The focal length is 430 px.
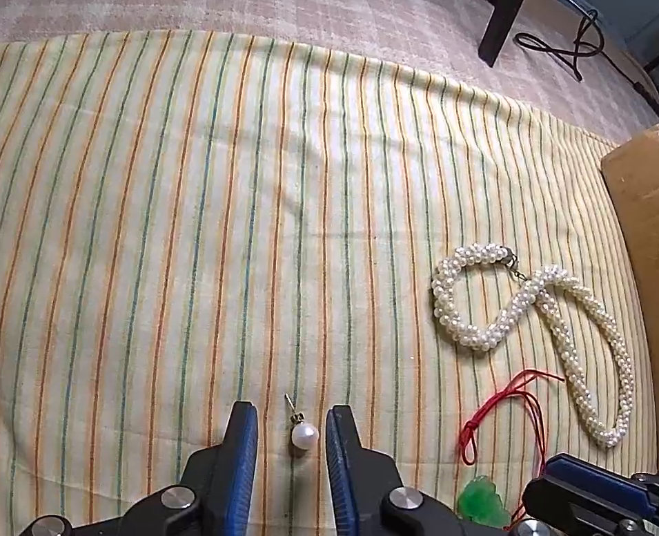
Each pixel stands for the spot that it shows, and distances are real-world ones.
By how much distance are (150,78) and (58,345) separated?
11.4 cm

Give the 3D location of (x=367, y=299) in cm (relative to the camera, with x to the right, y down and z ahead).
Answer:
(1.4, 1.1, 15.7)

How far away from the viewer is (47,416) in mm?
103

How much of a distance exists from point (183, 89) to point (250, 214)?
65mm

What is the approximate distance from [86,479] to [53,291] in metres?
0.061

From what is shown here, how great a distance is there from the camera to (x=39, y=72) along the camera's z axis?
0.138 metres

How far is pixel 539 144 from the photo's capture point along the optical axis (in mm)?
236

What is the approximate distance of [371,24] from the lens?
225 mm

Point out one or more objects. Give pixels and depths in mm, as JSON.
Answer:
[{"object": "small white pearl earring", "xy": [305, 436], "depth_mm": 131}, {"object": "yellow striped cloth", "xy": [79, 259], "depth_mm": 123}]

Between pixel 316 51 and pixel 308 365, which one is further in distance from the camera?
pixel 316 51

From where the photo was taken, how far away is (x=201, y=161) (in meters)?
0.152

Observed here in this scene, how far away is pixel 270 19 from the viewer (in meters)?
0.196

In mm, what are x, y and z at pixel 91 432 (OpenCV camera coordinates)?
(-72, 49, 107)

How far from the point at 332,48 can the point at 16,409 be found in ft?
0.698

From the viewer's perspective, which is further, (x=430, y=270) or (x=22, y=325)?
(x=430, y=270)

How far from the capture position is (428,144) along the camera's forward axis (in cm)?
19.7

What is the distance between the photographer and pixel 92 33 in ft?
0.503

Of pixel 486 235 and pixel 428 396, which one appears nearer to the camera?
pixel 428 396
